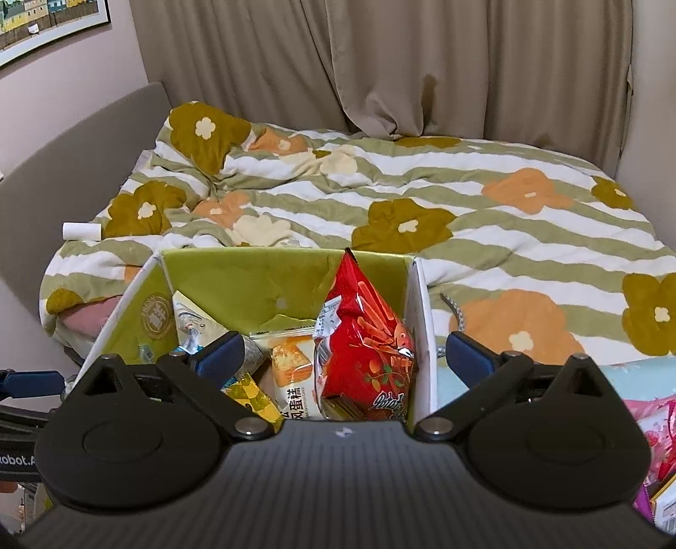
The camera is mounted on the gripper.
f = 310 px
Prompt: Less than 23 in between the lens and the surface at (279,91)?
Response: Nope

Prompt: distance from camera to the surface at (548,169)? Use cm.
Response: It's 81.7 cm away.

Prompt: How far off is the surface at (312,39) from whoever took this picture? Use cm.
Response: That's 96.5 cm.

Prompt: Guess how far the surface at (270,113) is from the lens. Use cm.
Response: 125.8 cm from the camera.

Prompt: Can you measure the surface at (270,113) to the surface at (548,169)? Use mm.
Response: Just about 1127 mm.

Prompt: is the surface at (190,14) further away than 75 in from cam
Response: Nope

